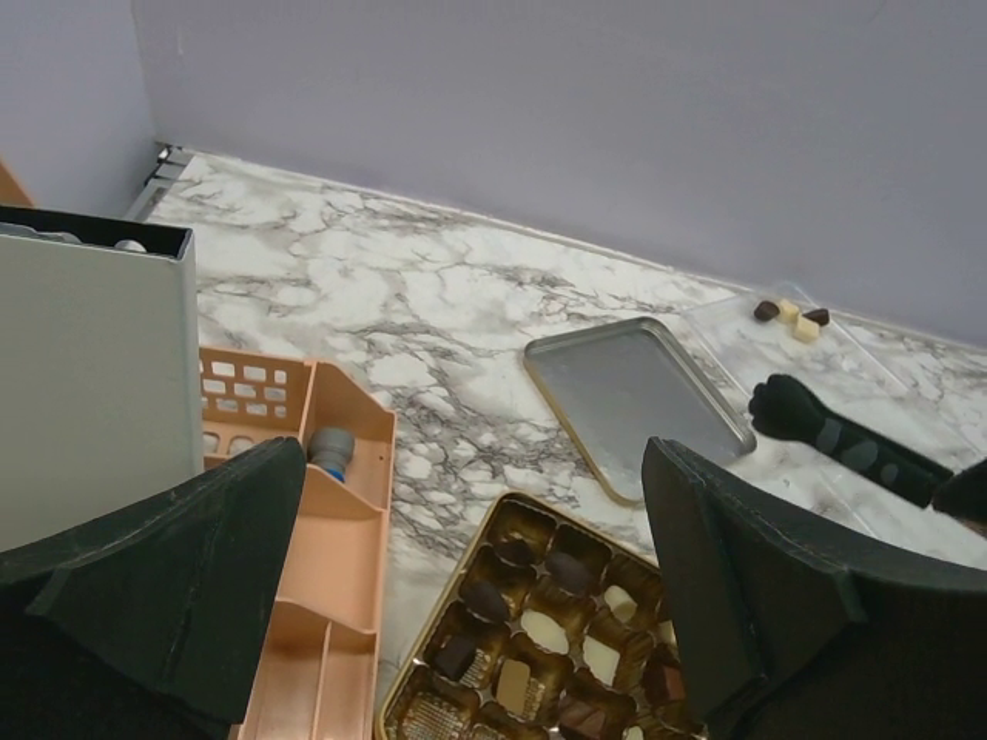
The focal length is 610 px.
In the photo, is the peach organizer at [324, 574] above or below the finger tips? below
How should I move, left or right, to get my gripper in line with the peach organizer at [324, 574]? left
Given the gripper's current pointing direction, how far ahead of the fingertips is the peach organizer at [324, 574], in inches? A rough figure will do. 3
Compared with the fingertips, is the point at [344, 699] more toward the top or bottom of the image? bottom
